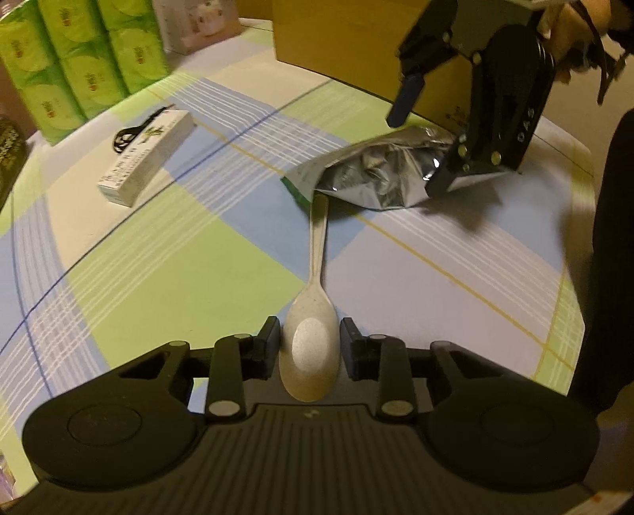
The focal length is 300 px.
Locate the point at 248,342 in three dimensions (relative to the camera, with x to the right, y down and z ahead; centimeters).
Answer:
(-2.3, 3.4, 10.5)

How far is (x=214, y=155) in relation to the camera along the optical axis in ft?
0.90

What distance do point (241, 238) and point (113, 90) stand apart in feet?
1.27

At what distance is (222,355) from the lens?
87mm

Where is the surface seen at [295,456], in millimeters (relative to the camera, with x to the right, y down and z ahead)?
(-3, 39, 46)

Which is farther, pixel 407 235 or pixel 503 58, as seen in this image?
pixel 407 235

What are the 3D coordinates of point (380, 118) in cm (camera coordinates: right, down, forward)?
(7.9, -15.2, 30.4)

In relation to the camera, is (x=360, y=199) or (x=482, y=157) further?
(x=360, y=199)

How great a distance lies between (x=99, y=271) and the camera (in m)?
0.21

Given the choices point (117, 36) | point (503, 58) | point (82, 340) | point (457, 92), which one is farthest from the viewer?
point (117, 36)

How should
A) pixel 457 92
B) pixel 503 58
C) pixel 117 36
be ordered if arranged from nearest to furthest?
pixel 503 58, pixel 457 92, pixel 117 36

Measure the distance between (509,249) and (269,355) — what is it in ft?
0.70

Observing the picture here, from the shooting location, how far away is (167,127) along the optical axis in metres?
0.27

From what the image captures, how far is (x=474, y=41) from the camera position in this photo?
13.4 centimetres

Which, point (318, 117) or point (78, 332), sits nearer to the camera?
point (78, 332)

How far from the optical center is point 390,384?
0.07 metres

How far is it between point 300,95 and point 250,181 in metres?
0.16

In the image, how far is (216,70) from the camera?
0.39m

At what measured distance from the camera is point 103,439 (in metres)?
0.04

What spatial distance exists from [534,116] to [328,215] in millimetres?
165

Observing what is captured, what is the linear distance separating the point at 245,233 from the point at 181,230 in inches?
2.23

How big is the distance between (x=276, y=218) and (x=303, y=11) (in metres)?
0.29

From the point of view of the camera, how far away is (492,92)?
0.446 feet
